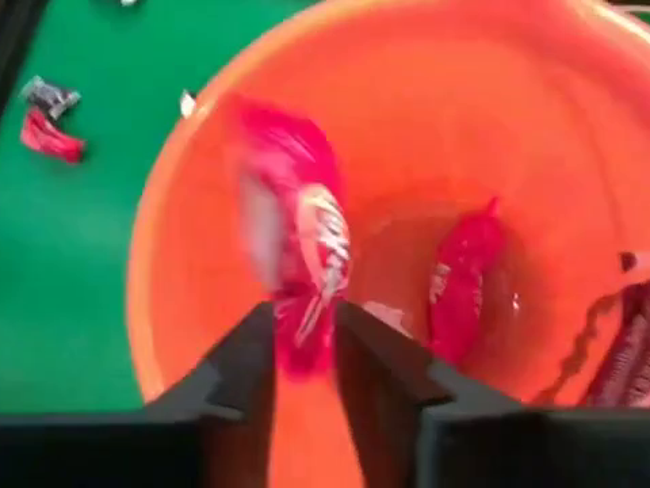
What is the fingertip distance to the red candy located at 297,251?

1.8 centimeters

